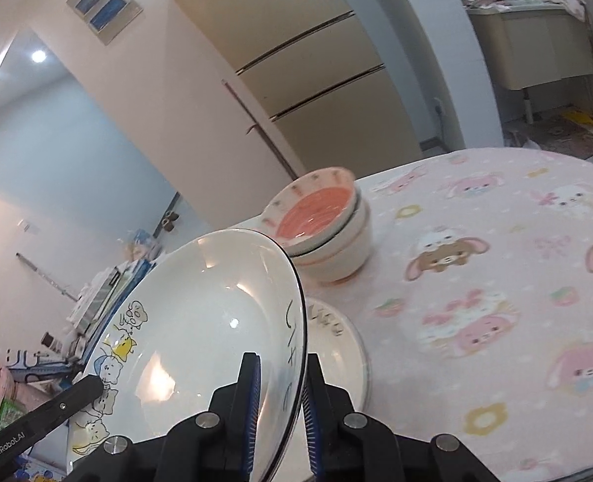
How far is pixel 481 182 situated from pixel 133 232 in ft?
10.543

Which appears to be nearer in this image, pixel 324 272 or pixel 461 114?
pixel 324 272

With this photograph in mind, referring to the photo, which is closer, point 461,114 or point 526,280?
point 526,280

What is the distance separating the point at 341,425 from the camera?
0.071m

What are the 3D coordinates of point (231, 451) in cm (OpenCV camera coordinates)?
(-1.6, 5.4, 6.3)

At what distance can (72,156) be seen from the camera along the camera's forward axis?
95.41 inches

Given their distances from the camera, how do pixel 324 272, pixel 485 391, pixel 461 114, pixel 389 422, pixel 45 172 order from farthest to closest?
pixel 45 172 > pixel 461 114 > pixel 324 272 > pixel 389 422 > pixel 485 391

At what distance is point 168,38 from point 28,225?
188.9 cm

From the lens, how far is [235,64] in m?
1.026

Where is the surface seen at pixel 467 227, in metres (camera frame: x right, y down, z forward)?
(0.196, -0.022, 0.308)

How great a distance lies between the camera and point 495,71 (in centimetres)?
106.2

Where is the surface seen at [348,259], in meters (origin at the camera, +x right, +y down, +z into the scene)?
(0.054, 0.018, 0.311)

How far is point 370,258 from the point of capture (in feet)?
1.151

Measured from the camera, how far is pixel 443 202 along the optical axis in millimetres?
355

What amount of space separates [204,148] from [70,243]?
1.590 metres

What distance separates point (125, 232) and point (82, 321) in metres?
2.587

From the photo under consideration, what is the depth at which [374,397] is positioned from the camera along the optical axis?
22.9 cm

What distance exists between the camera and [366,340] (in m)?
0.275

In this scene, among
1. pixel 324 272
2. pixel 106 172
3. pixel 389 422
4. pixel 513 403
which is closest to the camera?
pixel 513 403

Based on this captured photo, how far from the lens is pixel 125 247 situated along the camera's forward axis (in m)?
2.723

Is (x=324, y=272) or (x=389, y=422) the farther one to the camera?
(x=324, y=272)

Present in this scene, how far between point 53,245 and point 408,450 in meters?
2.854

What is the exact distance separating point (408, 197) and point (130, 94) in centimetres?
179.4
